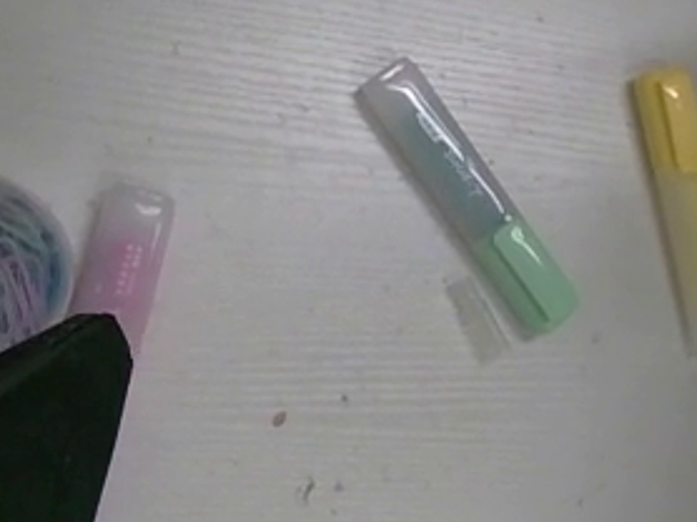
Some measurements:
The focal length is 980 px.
> The green marker seen at <402, 101> — real length? Report lengths in millimetres.
116 millimeters
> Camera distance of the green marker seen at <402, 101>? Report lengths in millimetres.
364 millimeters
> Teleop here, how wide is the green marker seen at <402, 101> so I can set the jaws? Report lengths in millimetres.
24 millimeters
> How far is the green marker seen at <402, 101> away from the yellow marker seen at <668, 101>? Report lengths in millimetres.
111 millimeters
